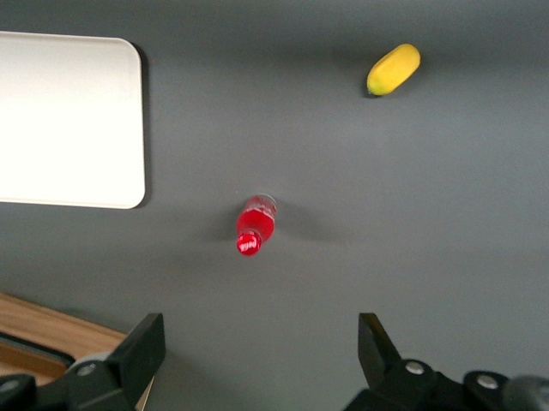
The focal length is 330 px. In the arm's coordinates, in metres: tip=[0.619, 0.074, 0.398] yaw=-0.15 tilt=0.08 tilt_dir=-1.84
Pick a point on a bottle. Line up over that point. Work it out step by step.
Bottle: at (256, 218)
Where the gripper would land: (275, 188)
Gap right in the image ≈ -0.023 m
Gap up in the image ≈ -0.019 m
Image right, in the arm's axes = (cos(yaw), sin(yaw)) = (cos(-0.15), sin(-0.15)) = (0.989, -0.149)
Image up, in the arm's axes = (-sin(yaw), cos(yaw)) = (0.149, 0.989)
Move = gap right * image right + gap up * image up = -0.023 * (0.989, -0.149) + (-0.019) * (0.149, 0.989) = (-0.026, -0.015) m
Goal = tip + move = (0.619, 0.074) + (-0.026, -0.015) = (0.593, 0.059) m
Length of the move = sqrt((-0.026)^2 + (-0.015)^2) = 0.030 m
Lined up before moving (within 0.02 m)? 0.030 >= 0.02, so no
